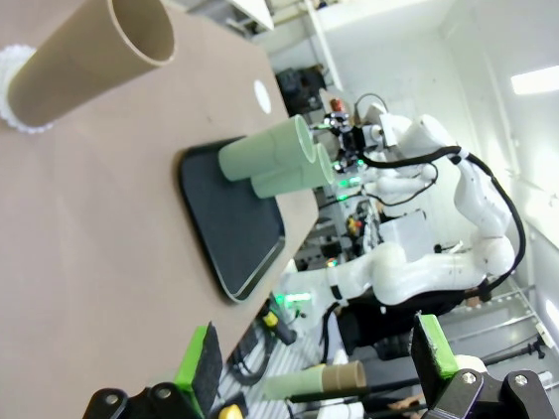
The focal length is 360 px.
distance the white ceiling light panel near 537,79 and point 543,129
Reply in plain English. Measured in 3D, the distance from the white ceiling light panel near 537,79 to point 543,129 is 0.54 m.
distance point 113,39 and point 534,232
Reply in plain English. Measured in 3D, the distance from point 113,39 to point 534,232 is 4.76 m.
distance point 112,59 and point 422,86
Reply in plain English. Measured in 3D, the distance from point 112,59 to point 422,86 is 4.88 m.
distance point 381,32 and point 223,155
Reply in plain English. Measured in 3D, the distance from point 381,32 to point 223,155 is 4.20 m.
